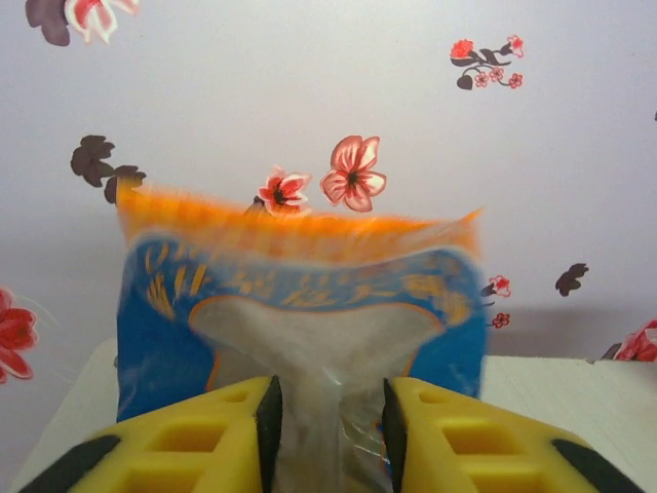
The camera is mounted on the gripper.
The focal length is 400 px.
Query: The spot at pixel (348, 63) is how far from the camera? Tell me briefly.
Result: 0.315 m.
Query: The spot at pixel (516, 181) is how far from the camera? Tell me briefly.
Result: 0.380 m.
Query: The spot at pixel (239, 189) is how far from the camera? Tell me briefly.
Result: 0.346 m.
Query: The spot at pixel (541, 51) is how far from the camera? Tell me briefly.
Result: 0.332 m.
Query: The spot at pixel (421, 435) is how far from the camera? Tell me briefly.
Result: 0.062 m.
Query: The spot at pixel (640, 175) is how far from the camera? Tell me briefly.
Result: 0.396 m.
